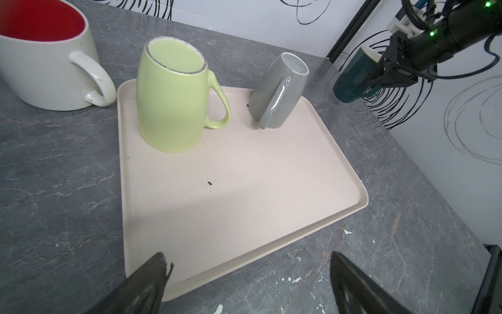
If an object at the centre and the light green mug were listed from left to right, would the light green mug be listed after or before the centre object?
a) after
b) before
b

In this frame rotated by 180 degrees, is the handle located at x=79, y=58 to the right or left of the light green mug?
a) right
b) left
a

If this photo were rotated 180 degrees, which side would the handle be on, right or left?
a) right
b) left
a

